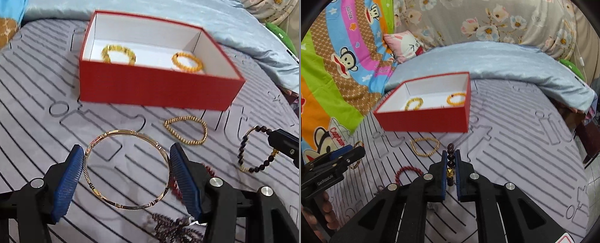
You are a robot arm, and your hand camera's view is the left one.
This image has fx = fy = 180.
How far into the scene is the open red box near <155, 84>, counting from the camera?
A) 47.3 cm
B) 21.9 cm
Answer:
B) 21.9 cm
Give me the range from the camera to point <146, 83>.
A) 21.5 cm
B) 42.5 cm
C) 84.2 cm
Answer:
A) 21.5 cm
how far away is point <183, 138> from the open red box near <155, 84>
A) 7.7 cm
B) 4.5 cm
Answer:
A) 7.7 cm
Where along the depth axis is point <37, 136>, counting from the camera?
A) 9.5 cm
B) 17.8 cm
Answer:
B) 17.8 cm
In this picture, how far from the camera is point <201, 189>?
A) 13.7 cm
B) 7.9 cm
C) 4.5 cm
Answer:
B) 7.9 cm
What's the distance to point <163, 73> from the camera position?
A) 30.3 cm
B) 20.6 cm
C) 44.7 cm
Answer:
B) 20.6 cm
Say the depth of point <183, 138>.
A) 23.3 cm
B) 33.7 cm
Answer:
A) 23.3 cm
